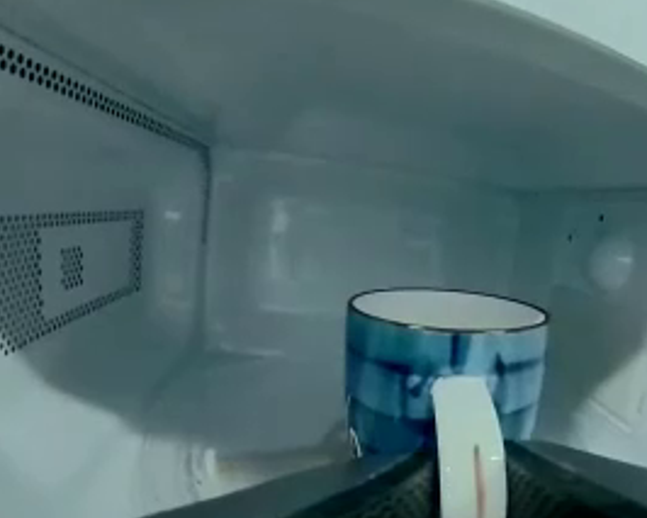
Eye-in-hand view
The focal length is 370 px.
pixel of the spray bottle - Not in the image
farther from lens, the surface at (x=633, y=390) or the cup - The surface at (x=633, y=390)
